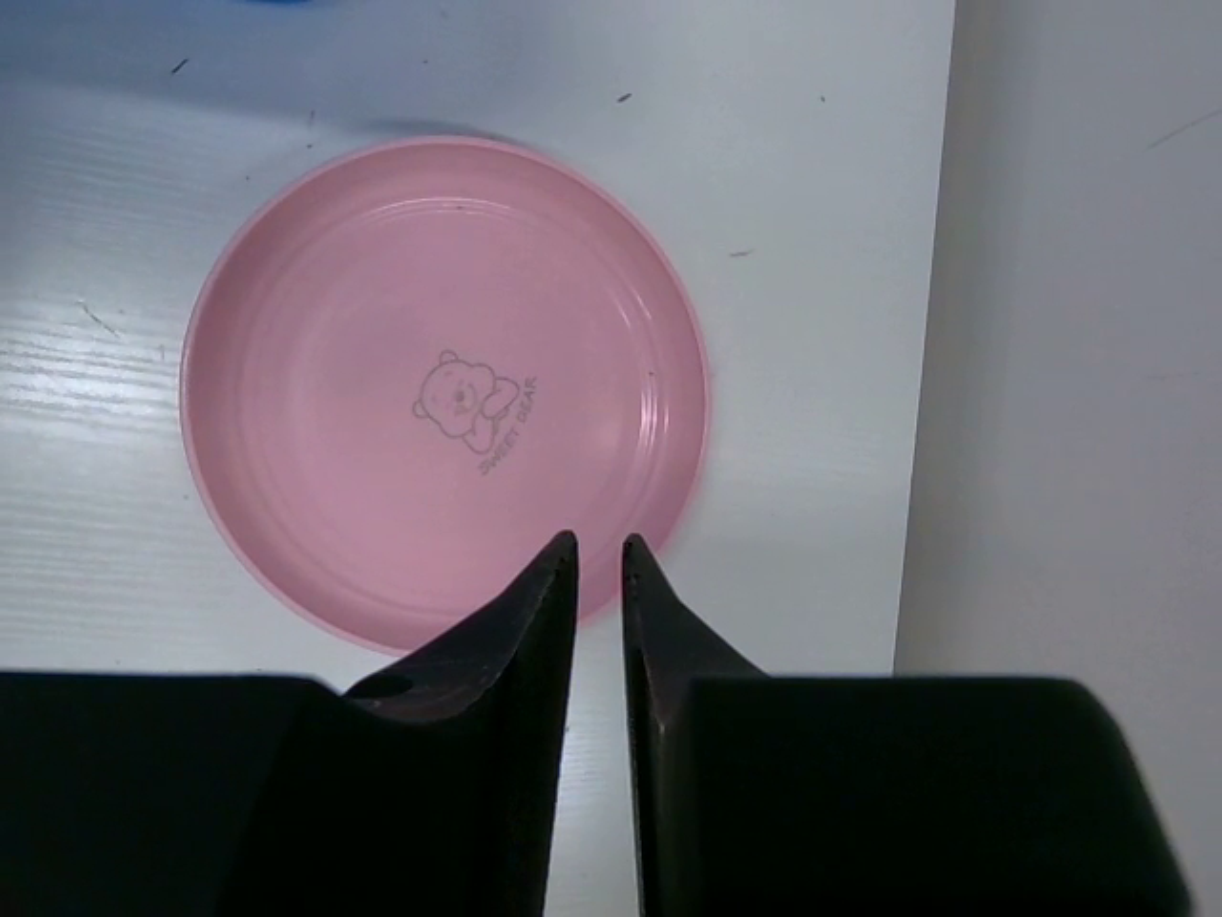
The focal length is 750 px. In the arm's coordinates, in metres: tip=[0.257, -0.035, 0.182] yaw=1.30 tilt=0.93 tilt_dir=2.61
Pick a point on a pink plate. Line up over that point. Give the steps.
Pink plate: at (459, 383)
Where the gripper would land: (479, 504)
Gap right in the picture ≈ -0.009 m
Gap up in the picture ≈ 0.050 m
Picture right, in the arm's axes = (cos(yaw), sin(yaw)) = (cos(1.30), sin(1.30)) = (0.267, 0.964)
Picture up, in the arm's axes = (-sin(yaw), cos(yaw)) = (-0.964, 0.267)
Move = gap right × picture right + gap up × picture up = -0.009 × (0.267, 0.964) + 0.050 × (-0.964, 0.267) = (-0.051, 0.005) m
New position = tip + move = (0.257, -0.035) + (-0.051, 0.005) = (0.206, -0.030) m
Distance to move = √((-0.051)² + 0.005²) = 0.051 m
Lined up to begin with (within 0.02 m)? 0.051 ≥ 0.02, so no
